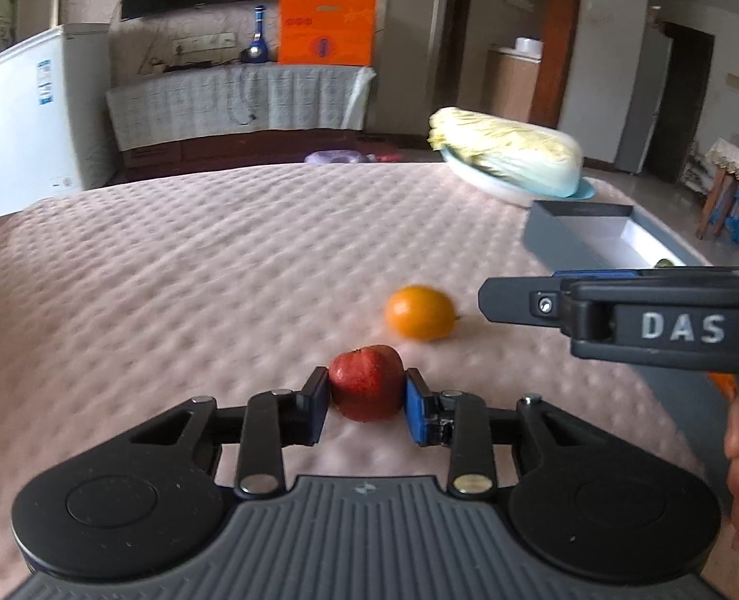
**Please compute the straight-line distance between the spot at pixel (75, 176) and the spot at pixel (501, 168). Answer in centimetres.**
around 165 cm

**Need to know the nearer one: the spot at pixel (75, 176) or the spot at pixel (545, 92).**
the spot at pixel (75, 176)

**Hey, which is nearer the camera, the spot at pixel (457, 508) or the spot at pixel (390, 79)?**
the spot at pixel (457, 508)

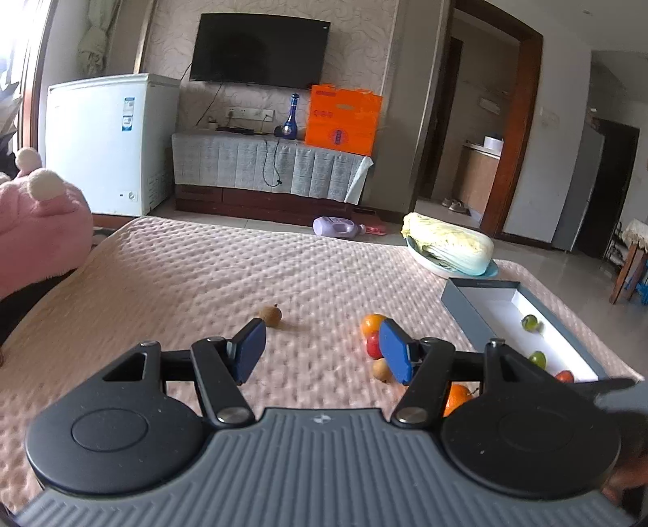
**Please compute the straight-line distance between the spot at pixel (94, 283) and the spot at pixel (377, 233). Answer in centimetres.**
around 182 cm

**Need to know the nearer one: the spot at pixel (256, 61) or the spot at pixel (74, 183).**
the spot at pixel (74, 183)

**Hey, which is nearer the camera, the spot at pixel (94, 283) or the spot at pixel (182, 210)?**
the spot at pixel (94, 283)

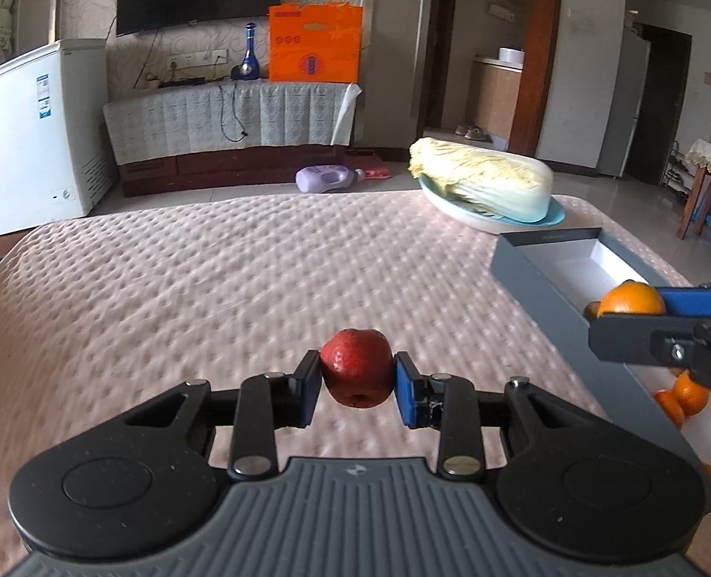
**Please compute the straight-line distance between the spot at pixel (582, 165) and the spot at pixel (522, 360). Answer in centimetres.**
around 311 cm

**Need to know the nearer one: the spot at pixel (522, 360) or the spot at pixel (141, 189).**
the spot at pixel (522, 360)

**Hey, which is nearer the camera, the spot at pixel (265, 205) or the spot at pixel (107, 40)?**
the spot at pixel (265, 205)

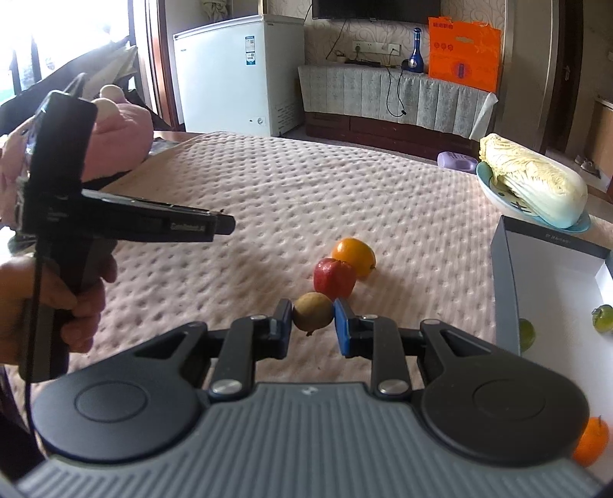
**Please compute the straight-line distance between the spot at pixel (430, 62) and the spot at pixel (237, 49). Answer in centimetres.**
around 116 cm

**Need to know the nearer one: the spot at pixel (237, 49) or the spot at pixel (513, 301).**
the spot at pixel (513, 301)

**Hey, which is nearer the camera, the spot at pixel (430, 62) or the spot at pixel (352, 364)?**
the spot at pixel (352, 364)

